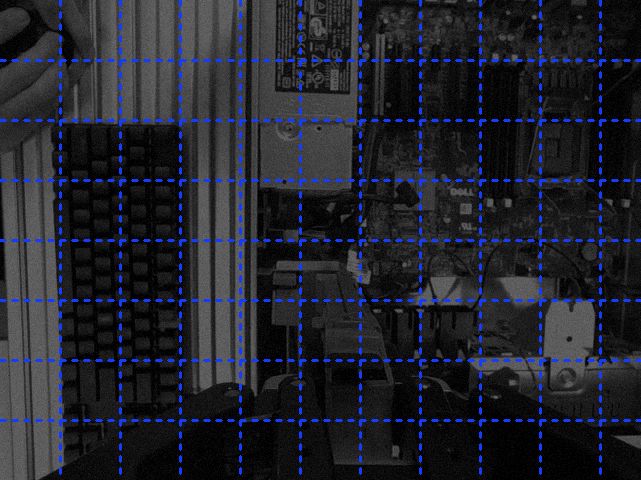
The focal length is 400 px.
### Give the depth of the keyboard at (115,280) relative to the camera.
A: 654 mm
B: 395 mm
B

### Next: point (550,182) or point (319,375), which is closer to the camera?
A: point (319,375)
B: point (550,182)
A

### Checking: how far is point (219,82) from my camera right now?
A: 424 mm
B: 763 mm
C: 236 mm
A

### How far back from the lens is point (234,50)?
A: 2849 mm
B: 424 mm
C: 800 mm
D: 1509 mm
B

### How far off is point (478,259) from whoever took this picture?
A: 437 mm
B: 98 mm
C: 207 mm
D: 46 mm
A

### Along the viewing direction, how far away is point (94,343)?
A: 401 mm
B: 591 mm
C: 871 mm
A

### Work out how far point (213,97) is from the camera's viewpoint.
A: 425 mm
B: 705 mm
A

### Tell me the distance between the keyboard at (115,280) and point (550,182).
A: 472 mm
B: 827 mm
A

